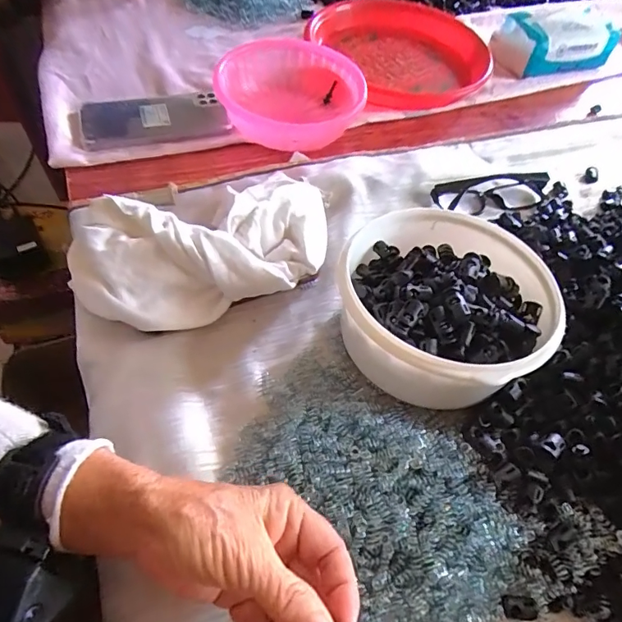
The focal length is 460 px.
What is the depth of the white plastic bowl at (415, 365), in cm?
36.7
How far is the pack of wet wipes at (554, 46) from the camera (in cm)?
67.4
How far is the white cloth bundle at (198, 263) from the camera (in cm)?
39.9
